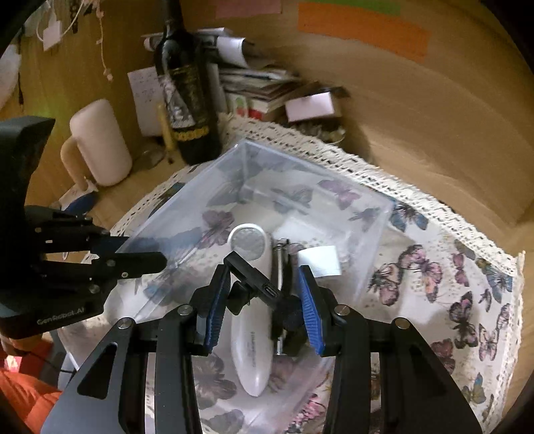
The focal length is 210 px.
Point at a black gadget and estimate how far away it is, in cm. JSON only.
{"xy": [257, 280], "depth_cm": 11.8}
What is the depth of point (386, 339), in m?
0.061
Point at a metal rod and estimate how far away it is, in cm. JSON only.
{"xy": [279, 267], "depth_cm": 16.9}
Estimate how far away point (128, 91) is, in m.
0.268
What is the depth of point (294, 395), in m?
0.124
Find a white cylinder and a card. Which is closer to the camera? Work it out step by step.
White cylinder: pixel (100, 144), depth ≈ 23.8 cm
Card: pixel (320, 260), depth ≈ 16.5 cm
Comparison: 16.5 < 23.8
Answer: card
